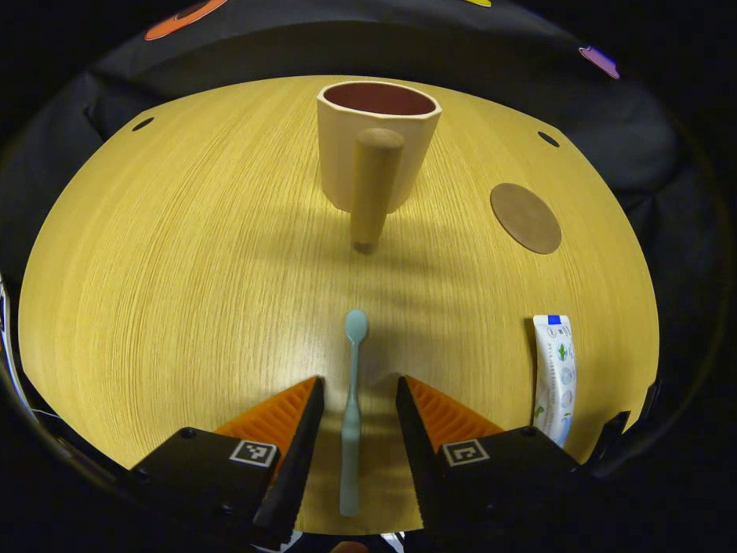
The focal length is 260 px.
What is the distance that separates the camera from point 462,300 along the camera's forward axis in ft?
0.609

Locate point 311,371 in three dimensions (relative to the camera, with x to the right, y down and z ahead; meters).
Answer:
(-0.037, 0.071, 0.151)

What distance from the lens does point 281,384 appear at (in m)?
0.145

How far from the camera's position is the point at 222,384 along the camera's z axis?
0.457ft

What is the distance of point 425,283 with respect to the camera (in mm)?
186

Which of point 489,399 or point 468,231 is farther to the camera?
point 468,231

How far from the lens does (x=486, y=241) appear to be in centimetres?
21.1

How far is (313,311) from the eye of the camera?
0.556 feet

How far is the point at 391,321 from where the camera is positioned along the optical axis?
171mm

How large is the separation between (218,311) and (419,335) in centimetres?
14.9

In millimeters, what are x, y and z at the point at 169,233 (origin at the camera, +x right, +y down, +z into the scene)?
(-187, -48, 179)

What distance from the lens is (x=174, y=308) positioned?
0.156m

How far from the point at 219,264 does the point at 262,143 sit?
0.576ft

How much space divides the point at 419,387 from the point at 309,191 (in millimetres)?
197

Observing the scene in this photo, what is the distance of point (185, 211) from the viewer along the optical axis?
190mm

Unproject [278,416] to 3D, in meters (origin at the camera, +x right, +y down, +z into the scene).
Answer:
(-0.042, 0.074, 0.095)

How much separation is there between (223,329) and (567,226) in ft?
1.284

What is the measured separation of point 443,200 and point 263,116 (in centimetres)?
28.2

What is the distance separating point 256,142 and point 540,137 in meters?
0.519

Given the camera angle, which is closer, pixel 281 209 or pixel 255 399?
pixel 255 399
